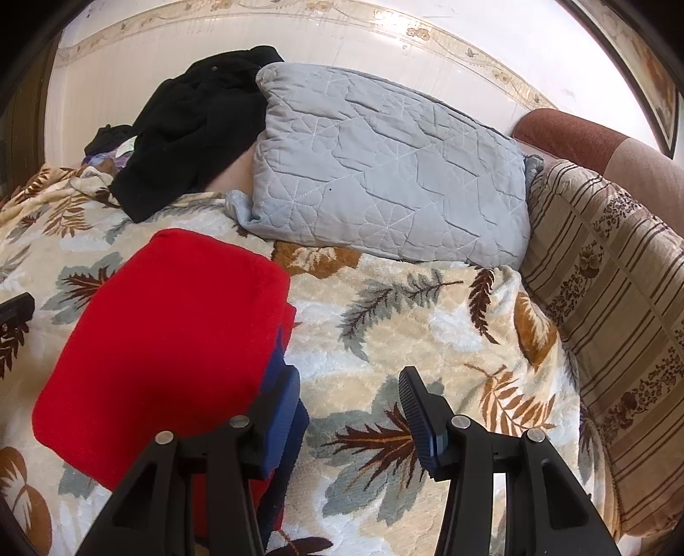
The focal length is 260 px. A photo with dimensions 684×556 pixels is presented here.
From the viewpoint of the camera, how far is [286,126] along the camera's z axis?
32.1cm

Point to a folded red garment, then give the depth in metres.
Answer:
[170,338], 0.151 metres

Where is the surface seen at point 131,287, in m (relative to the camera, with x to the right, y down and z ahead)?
(-0.178, -0.012, 0.163)

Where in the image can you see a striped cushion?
(606, 273)

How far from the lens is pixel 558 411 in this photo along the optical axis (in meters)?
0.252

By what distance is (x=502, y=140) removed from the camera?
42.9cm

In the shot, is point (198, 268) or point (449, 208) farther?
point (449, 208)

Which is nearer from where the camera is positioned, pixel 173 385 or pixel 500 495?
pixel 173 385

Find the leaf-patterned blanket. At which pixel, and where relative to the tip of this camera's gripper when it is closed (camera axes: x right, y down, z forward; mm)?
(427, 324), offset (99, -8, 182)

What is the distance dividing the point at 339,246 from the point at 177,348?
0.266 m

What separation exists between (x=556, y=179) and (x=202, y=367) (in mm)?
650

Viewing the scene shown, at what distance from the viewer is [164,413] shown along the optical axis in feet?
0.385

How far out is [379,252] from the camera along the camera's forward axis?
0.385m

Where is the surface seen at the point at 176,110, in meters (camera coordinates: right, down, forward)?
(-0.339, -0.380, 0.333)

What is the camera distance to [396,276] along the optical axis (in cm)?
34.9

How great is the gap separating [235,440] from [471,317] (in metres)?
0.367

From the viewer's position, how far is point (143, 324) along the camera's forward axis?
0.483 feet

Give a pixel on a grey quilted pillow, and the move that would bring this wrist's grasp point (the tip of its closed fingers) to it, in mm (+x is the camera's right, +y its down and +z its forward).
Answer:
(384,171), offset (56, -231, 226)

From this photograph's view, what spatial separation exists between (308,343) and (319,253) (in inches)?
5.37

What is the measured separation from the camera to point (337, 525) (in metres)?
0.136

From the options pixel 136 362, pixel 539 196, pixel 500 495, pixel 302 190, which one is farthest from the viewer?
pixel 539 196
